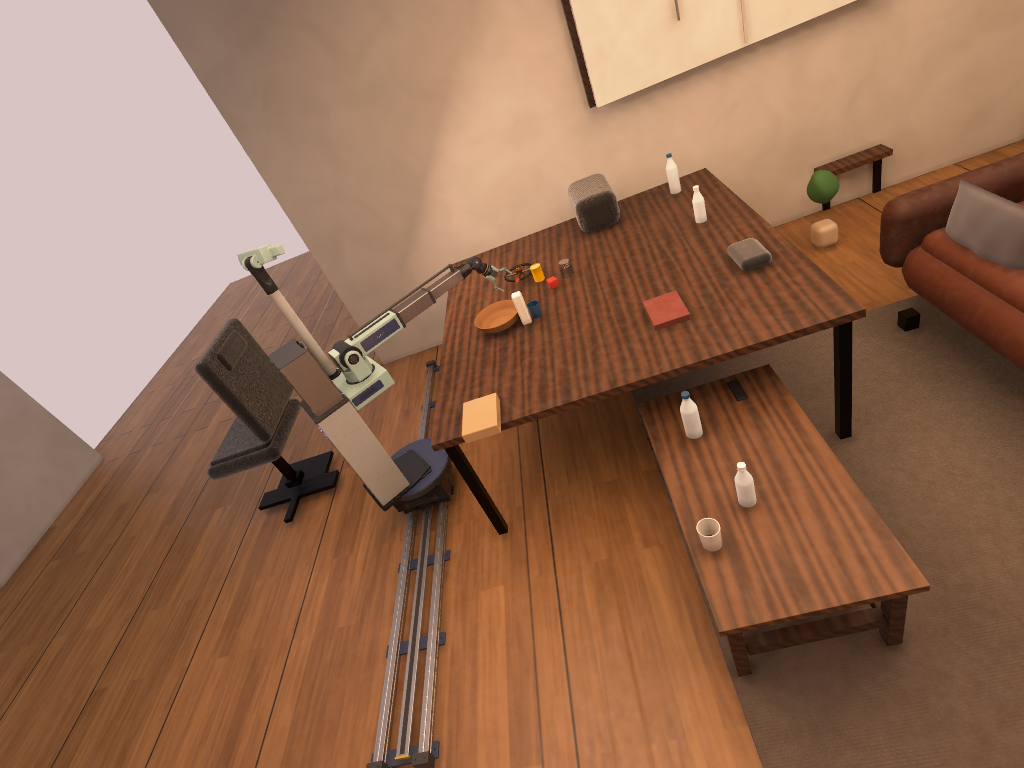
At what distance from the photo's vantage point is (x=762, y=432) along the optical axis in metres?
2.152

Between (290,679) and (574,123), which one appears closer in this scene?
(290,679)

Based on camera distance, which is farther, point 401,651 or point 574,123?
point 574,123

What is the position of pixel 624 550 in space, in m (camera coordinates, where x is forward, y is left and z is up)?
(2.495, -0.517, -0.765)

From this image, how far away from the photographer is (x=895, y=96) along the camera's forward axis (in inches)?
140.77

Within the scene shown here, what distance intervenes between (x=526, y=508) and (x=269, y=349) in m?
4.179

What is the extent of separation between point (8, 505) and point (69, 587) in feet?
3.867

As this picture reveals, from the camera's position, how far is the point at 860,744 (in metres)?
1.680

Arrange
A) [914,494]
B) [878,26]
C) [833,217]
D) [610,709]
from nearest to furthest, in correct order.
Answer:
[610,709]
[914,494]
[878,26]
[833,217]

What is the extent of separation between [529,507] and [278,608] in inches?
59.27

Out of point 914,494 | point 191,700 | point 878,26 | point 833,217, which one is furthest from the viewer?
point 833,217

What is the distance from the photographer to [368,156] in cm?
366.4

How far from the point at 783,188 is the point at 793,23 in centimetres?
105.1

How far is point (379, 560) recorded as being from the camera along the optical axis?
2997 millimetres

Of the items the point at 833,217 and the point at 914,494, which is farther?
the point at 833,217

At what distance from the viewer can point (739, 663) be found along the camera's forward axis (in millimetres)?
1876

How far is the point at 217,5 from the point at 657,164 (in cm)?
286.3

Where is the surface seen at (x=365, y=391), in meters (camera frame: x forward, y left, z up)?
(2.654, 0.716, -0.037)

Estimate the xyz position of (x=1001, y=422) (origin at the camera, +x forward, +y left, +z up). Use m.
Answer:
(2.291, -2.065, -0.162)

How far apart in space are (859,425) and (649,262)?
1.266 metres

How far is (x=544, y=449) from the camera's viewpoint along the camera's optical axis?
3184mm

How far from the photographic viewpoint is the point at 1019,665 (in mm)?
1684

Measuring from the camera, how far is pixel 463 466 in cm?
251.1
